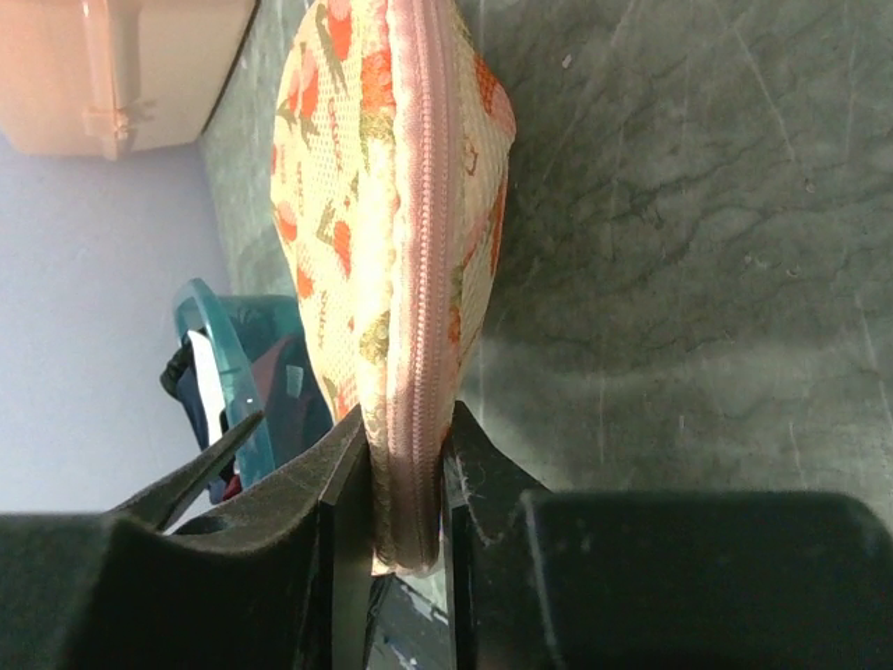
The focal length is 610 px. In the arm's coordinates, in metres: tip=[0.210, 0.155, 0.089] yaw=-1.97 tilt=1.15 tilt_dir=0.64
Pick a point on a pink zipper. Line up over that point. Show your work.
Pink zipper: at (413, 366)
Spot straight below the gripper: (649, 349)
Gap right in the picture: about 0.030 m, after correcting for the viewing angle (in raw pixels, the point is left of the landing spot)
Gap up in the picture: about 0.028 m, after correcting for the viewing angle (in raw pixels, the point is below the landing spot)
Picture right, in the arm's axes = (cos(yaw), sin(yaw)) = (cos(-1.97), sin(-1.97)) = (-0.389, -0.921)
Picture up, in the arm's axes = (-sin(yaw), cos(yaw)) = (0.921, -0.389)
Move = gap right * picture right + gap up * picture up = 0.030 * (-0.389, -0.921) + 0.028 * (0.921, -0.389) = (0.014, -0.039) m
New position = tip + move = (0.210, 0.155) + (0.014, -0.039) = (0.224, 0.116) m
Length of the move = sqrt(0.014^2 + (-0.039)^2) = 0.041 m
Lined up already (within 0.02 m)? 0.041 >= 0.02, so no
